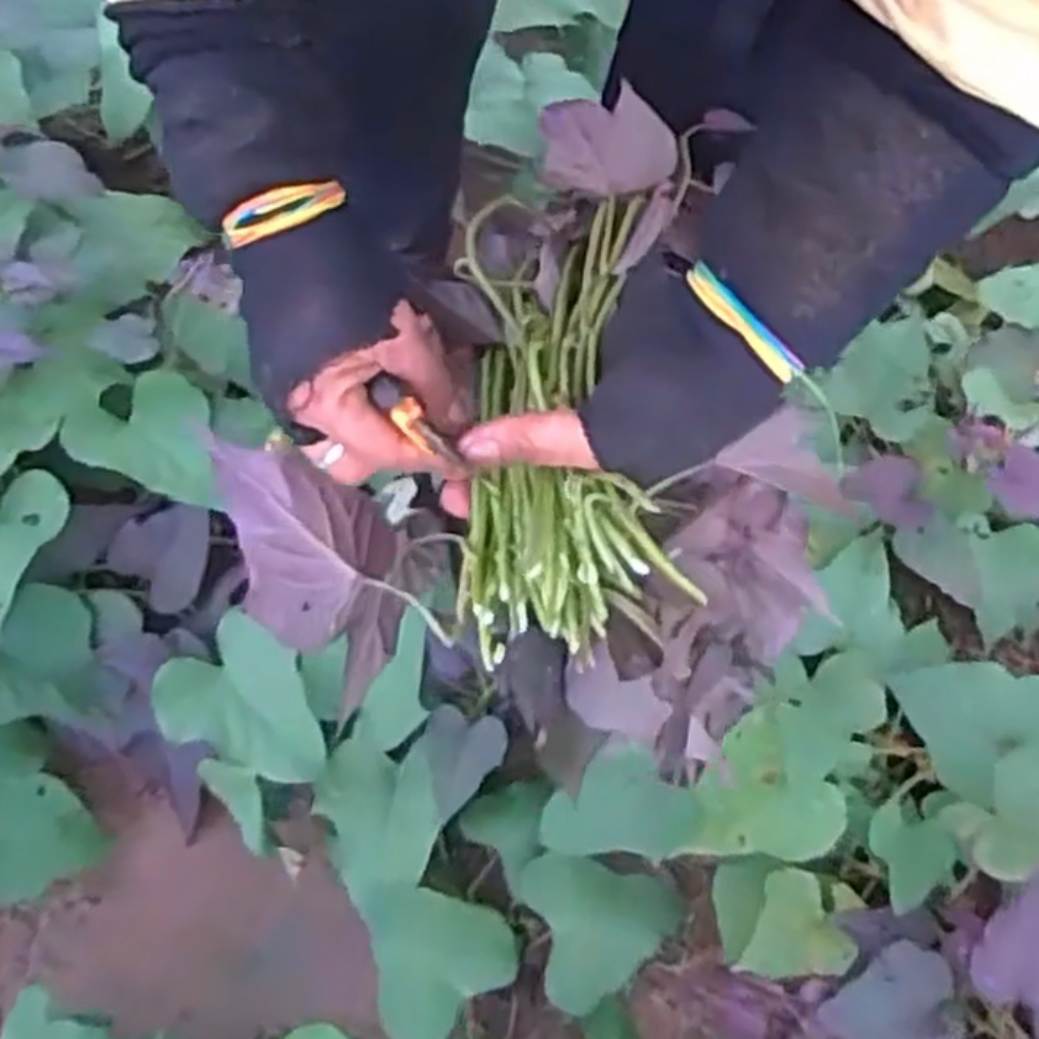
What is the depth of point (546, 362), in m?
0.47
